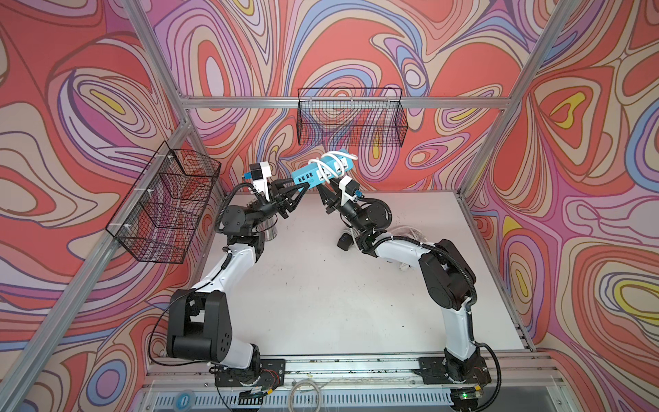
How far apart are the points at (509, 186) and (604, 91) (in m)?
0.378
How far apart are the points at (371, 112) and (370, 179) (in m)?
0.322
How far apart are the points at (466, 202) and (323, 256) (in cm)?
77.9
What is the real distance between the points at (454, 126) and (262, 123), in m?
0.768
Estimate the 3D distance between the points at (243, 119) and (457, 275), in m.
0.906
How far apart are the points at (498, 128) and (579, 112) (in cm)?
31.3
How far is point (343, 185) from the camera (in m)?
0.655
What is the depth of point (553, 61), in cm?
76.2
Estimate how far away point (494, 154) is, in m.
1.036
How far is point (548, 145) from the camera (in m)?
0.767
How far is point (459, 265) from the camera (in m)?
0.560
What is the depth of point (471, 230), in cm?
109.7
